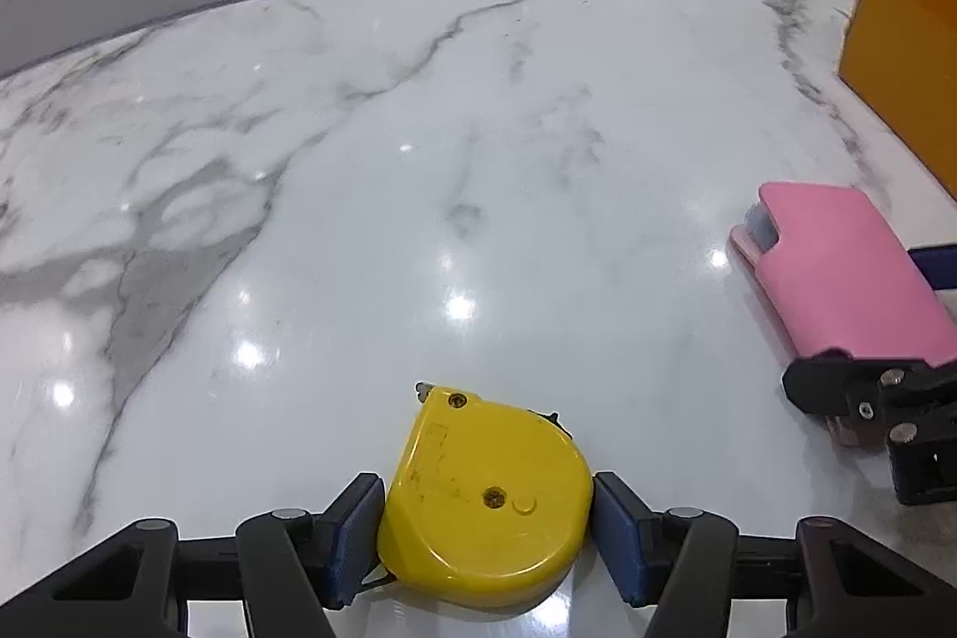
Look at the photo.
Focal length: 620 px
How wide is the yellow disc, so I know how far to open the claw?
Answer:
4.7cm.
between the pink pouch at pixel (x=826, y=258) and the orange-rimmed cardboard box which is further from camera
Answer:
The orange-rimmed cardboard box.
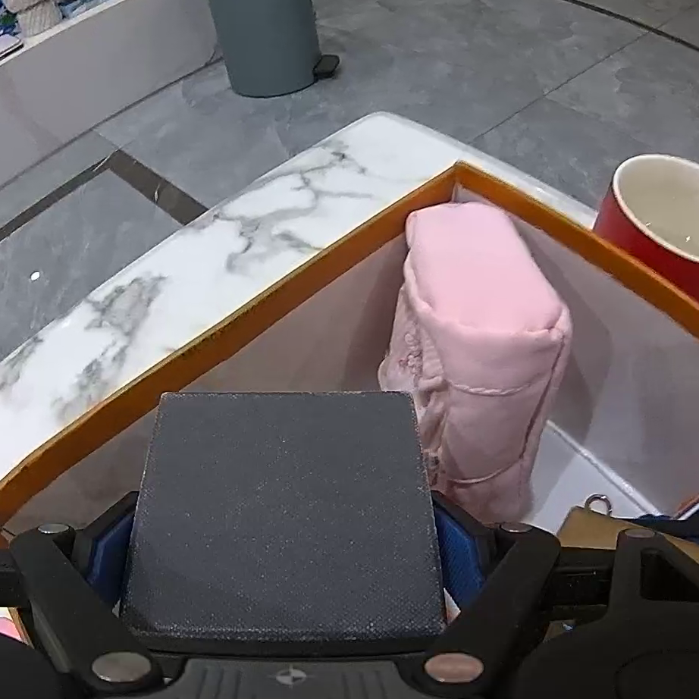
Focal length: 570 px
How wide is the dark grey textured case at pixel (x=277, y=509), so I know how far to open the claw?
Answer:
6.4cm.
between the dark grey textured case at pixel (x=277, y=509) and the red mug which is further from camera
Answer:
The red mug.
